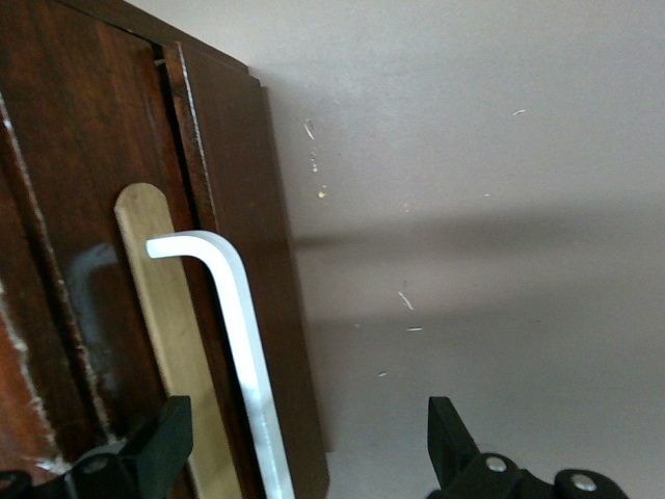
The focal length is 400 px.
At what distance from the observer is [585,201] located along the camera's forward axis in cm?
26.2

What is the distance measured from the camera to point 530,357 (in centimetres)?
29.7

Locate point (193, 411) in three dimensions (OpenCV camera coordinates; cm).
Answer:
(-5.8, 6.5, 16.5)

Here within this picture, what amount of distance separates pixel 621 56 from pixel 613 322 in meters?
0.17

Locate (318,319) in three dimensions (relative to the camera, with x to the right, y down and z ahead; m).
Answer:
(-0.014, 0.052, 0.318)

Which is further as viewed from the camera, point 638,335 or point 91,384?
point 638,335

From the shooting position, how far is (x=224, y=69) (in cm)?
21.6

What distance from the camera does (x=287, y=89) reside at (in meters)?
0.28

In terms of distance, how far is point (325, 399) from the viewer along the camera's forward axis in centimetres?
33.6

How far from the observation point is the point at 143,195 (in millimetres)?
153

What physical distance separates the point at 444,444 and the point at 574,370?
224mm

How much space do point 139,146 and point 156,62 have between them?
1.71 inches

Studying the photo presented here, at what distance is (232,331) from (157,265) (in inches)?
1.51

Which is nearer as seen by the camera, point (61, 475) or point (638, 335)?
point (61, 475)

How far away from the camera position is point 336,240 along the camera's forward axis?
0.978ft

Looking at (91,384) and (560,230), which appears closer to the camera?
(91,384)

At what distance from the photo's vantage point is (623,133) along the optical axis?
248mm
